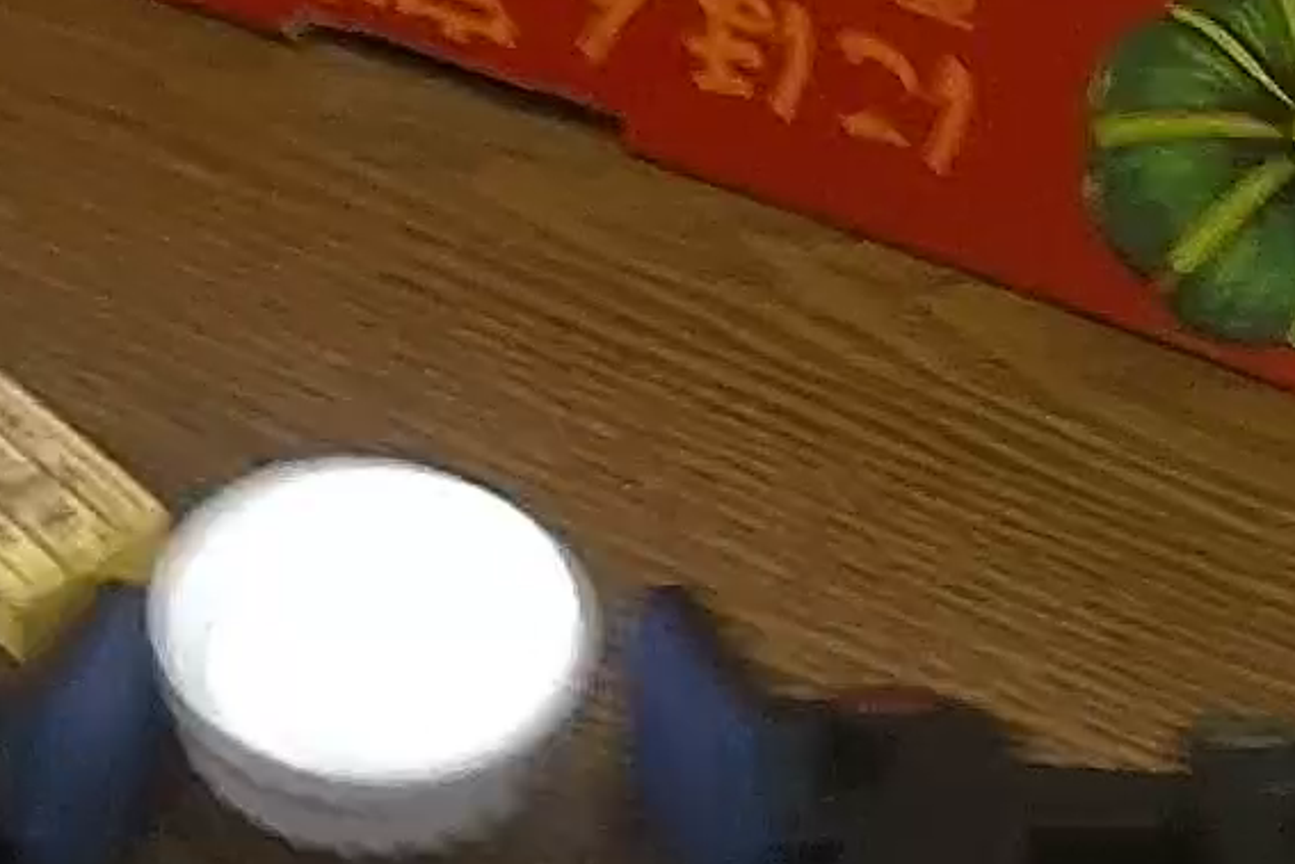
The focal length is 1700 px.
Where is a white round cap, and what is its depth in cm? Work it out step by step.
Pixel: (368, 643)
Edges: (374, 460), (374, 849)
Size in pixels = 849 − 460 = 389 px
Physical size ≈ 3.5 cm
Depth = focal length × physical size ÷ size in pixels = 1700 × 3.5 ÷ 389 = 15.3 cm
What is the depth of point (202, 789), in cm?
14.9
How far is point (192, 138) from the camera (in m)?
0.253
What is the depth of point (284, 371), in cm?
21.2
